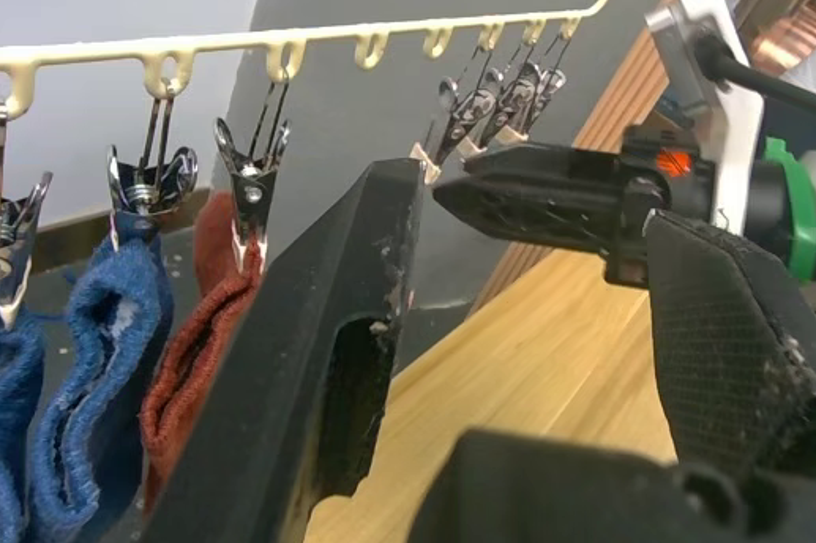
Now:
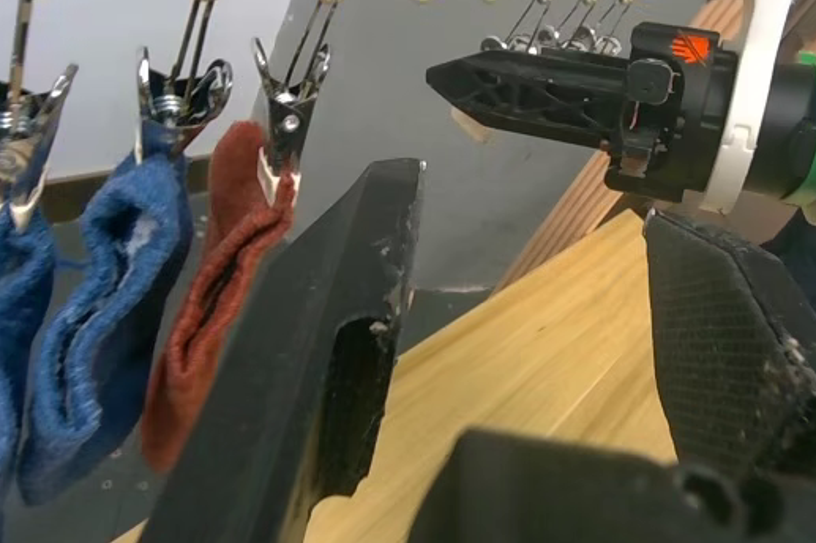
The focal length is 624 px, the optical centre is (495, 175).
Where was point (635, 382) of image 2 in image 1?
[613, 388]
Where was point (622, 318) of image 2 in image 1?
[597, 325]
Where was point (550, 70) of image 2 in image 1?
moved
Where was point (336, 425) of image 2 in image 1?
on the gripper
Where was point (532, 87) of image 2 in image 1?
moved
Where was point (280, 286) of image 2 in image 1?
on the gripper
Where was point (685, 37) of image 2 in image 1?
moved
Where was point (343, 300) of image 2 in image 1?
on the gripper
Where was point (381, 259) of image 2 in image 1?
on the gripper
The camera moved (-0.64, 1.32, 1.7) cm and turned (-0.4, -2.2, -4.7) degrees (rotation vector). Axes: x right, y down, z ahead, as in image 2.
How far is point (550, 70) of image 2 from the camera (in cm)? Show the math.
Same point in image 1: it moved, so can't triangulate
Depth ≈ 20.6 cm
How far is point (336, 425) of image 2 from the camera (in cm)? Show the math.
Same point in image 1: it moves with the camera, so can't triangulate
Depth ≈ 6.6 cm
